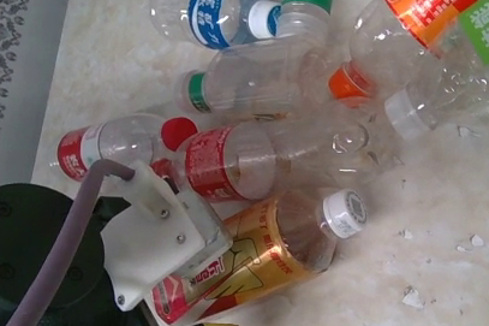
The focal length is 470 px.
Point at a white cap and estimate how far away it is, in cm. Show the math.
Position in the image: (344, 209)
Edges: (335, 193), (356, 233)
Size in the image = √((356 - 335)² + (233 - 193)²) = 45 px
Actual size ≈ 3.0 cm
Depth = focal length · actual size / size in the image = 470 · 3.0 / 45 = 31.3 cm
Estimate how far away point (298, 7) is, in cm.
35.9
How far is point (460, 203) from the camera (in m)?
0.305
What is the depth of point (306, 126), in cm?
34.2
